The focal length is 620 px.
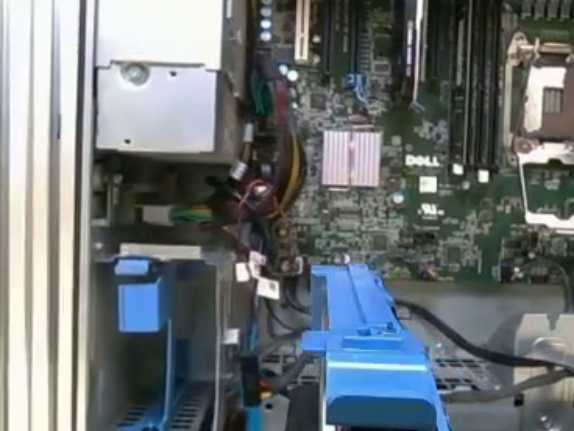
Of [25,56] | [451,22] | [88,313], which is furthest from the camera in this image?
[25,56]

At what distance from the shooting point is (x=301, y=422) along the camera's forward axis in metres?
0.13

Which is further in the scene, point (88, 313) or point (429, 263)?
point (429, 263)

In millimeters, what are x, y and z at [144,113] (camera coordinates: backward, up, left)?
(-335, 55, 76)

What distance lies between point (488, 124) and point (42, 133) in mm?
359

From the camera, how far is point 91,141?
33.5cm

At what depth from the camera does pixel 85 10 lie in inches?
13.09

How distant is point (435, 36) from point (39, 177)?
1.105ft

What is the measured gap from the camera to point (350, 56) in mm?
474

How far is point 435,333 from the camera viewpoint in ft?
1.62

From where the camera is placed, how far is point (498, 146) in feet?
1.57

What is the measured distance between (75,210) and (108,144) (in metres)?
0.04

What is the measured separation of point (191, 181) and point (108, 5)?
166mm

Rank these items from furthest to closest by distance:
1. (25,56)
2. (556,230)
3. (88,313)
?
(25,56) > (556,230) > (88,313)

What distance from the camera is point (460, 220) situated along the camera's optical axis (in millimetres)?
484

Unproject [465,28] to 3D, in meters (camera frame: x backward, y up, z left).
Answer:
(-0.475, 0.145, -0.139)

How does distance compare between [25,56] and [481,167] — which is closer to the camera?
[481,167]

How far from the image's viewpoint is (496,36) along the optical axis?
1.560 ft

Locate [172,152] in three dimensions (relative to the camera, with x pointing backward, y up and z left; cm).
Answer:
(-34.1, 3.4, 6.2)

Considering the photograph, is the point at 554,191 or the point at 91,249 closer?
the point at 91,249

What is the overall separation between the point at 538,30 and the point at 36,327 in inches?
18.51

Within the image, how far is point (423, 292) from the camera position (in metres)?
0.49

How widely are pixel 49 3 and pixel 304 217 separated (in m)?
0.27
